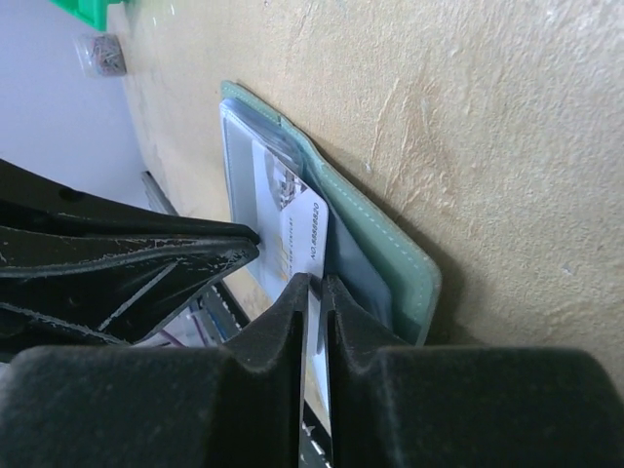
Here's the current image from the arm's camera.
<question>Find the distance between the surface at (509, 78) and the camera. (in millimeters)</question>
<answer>That's 72 millimeters.</answer>
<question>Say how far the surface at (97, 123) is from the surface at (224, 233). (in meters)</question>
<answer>About 0.657 meters apart.</answer>
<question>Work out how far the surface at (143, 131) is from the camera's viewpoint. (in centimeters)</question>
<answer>Close to 58.8 centimeters.</answer>
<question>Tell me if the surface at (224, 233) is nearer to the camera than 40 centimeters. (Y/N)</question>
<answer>Y.</answer>
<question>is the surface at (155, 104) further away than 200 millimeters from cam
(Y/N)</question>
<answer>Y.</answer>
